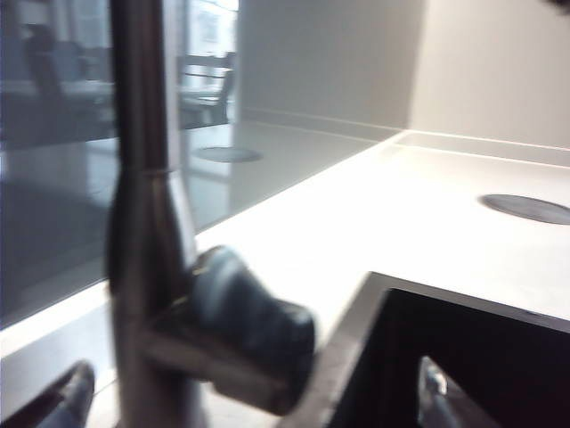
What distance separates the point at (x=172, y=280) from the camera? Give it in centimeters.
Looks like 17.0 cm.

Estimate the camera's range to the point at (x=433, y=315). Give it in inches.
It's 14.5 in away.

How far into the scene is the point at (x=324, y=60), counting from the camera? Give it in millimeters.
548 mm or so.

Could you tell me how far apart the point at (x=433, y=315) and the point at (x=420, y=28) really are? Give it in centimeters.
About 101.4 cm, straight-line.

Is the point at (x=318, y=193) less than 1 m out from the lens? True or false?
true

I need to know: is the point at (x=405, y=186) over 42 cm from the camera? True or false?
true

